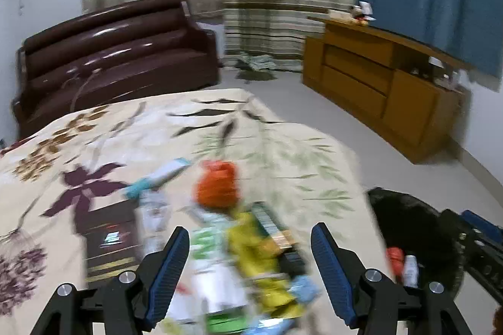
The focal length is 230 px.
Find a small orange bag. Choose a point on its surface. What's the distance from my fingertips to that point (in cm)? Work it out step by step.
Where the fingertips would meet: pixel (249, 233), depth ≈ 13.1 cm
Small orange bag: pixel (215, 190), depth ≈ 20.1 cm
Ahead = object depth - fingertip depth = 20.1 - 13.1 = 7.0 cm
Right of the fingertips ≈ -2.9 cm
Down from the fingertips ≈ -2.0 cm
Total distance = sqrt(ahead^2 + right^2 + down^2) = sqrt(7.0^2 + (-2.9)^2 + (-2.0)^2) = 7.8 cm
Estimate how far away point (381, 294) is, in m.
0.06
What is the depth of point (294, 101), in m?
1.81
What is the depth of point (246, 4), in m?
1.87
